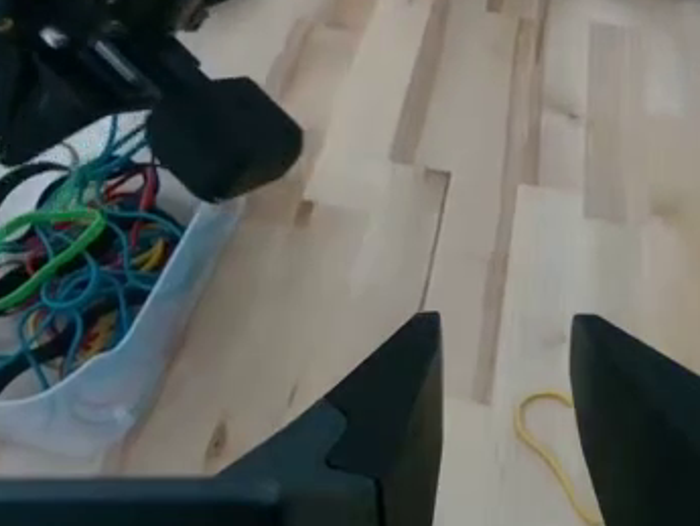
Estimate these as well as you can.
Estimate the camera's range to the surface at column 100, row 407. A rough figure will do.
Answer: 333 mm
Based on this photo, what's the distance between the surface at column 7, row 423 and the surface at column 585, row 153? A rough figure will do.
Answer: 362 mm
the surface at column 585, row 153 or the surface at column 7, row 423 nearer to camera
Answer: The surface at column 7, row 423
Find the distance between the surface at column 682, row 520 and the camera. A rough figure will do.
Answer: 64 mm
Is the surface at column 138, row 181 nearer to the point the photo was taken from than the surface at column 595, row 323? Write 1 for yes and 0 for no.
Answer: 0
